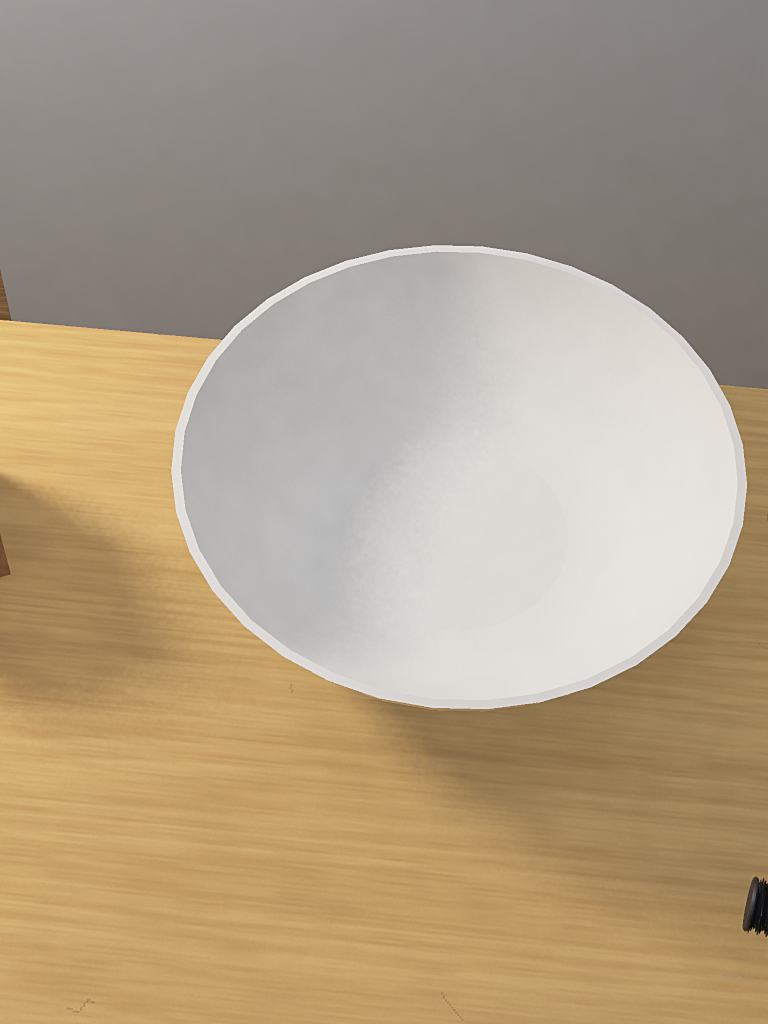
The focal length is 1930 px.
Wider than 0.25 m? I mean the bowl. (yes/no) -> No.
